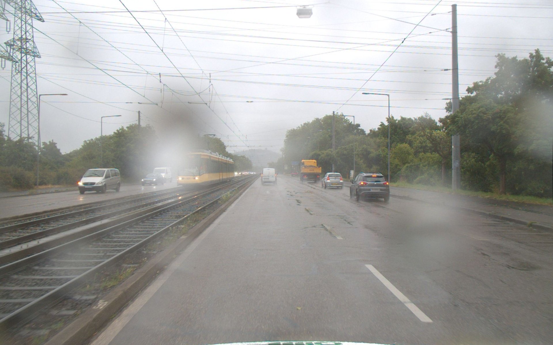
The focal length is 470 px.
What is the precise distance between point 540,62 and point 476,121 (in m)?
13.3

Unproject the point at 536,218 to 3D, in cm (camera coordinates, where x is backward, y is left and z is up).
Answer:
(-1406, -773, -140)

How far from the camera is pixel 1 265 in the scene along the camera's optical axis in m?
8.20

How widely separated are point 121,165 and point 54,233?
2398 inches

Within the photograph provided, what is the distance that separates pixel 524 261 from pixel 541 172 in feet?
83.9

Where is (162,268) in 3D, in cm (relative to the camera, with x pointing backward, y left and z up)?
(-707, 180, -143)

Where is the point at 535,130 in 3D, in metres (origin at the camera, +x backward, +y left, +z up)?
(-21.35, -11.69, 1.73)

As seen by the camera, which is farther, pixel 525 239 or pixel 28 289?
pixel 525 239

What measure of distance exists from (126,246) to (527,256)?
26.6ft

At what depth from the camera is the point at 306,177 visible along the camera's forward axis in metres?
62.6

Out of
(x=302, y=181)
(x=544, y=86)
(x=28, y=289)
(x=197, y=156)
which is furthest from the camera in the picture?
(x=302, y=181)

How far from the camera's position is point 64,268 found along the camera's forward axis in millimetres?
8225

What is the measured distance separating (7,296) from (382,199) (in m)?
19.4

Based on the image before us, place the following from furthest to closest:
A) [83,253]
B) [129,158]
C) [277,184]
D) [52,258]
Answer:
[129,158] > [277,184] > [83,253] > [52,258]

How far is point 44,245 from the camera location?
983 centimetres

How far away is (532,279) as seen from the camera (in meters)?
6.58

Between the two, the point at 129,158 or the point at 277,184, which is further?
the point at 129,158

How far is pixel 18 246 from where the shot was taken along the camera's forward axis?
10374 millimetres

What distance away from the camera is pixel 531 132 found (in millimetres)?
21658

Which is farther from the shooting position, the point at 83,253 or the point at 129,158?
the point at 129,158

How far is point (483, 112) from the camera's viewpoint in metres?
22.3

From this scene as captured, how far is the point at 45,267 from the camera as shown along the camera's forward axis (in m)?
8.34

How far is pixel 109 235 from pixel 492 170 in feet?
91.6
